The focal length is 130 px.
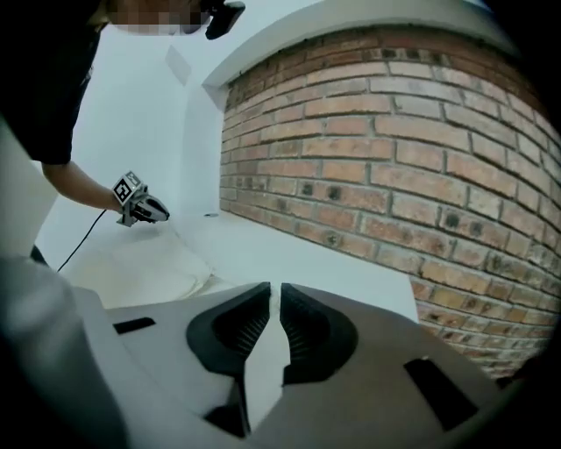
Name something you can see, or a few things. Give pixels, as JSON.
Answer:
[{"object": "bag", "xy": [141, 258]}]

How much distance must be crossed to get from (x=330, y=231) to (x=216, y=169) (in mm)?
642

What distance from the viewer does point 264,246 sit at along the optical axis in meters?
0.350

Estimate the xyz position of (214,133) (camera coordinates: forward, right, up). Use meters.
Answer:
(0.590, -0.334, 0.456)

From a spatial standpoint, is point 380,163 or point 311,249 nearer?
point 380,163

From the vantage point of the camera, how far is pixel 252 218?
0.546 metres

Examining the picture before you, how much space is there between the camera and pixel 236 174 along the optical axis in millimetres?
572

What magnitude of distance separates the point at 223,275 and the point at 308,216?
0.275 metres

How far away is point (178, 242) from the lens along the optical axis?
1.028ft

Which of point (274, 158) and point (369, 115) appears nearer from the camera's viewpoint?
point (369, 115)

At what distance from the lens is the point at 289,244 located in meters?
0.377

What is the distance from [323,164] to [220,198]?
0.566m

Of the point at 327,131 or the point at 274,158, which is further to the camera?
the point at 274,158

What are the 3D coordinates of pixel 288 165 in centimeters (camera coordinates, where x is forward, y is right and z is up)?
(40.1, 3.6, 17.3)

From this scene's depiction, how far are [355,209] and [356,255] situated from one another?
123mm

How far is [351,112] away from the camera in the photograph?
257 millimetres

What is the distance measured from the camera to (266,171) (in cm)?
46.1

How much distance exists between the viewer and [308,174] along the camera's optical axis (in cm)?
36.4
